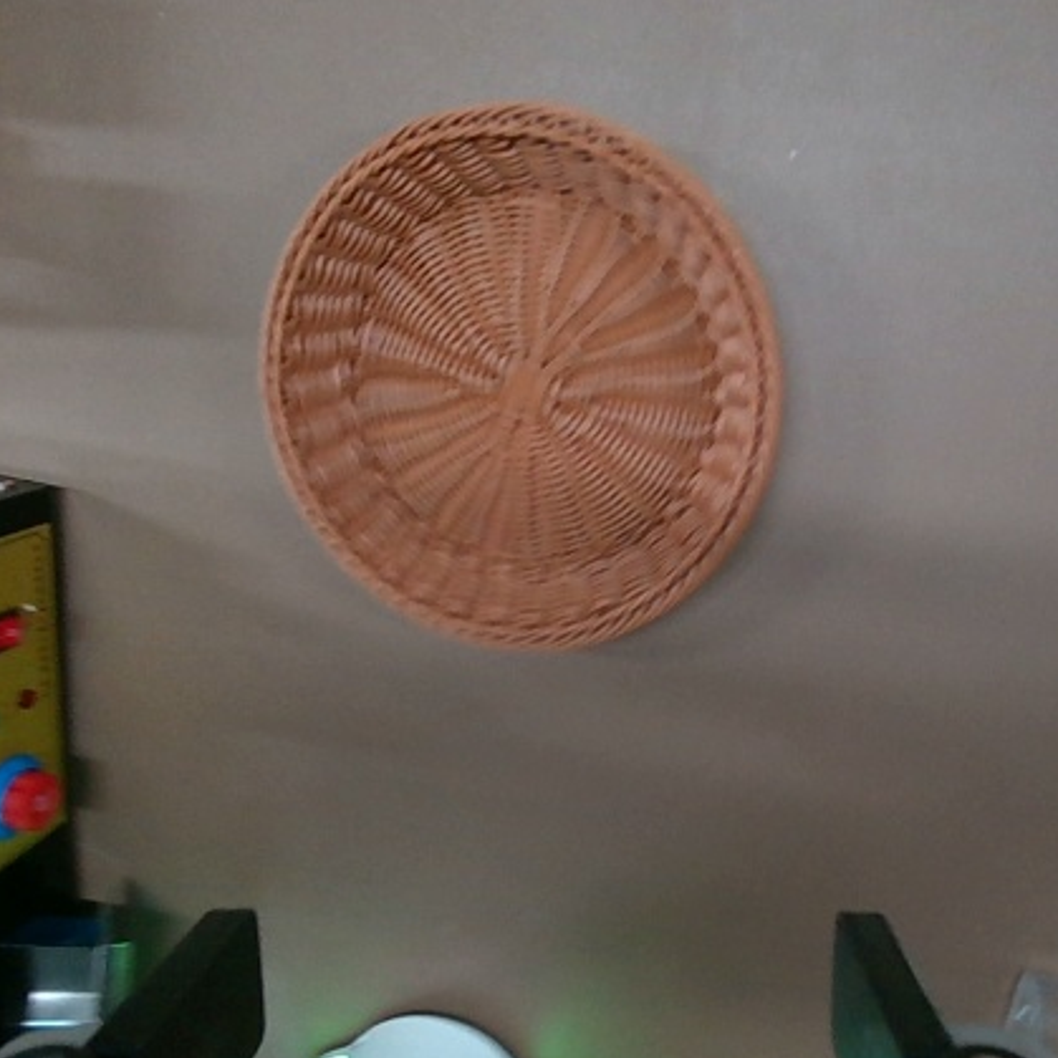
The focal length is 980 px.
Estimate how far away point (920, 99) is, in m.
0.512
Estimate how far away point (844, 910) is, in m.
0.668
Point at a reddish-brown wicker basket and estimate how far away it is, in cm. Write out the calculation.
Pixel: (523, 372)
Opposite edges: (522, 104), (522, 647)
Apparent size = 647 - 104 = 543 px
Actual size ~ 29.2 cm
Depth = focal length * actual size / apparent size = 980 * 29.2 / 543 = 52.7 cm
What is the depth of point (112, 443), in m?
0.642
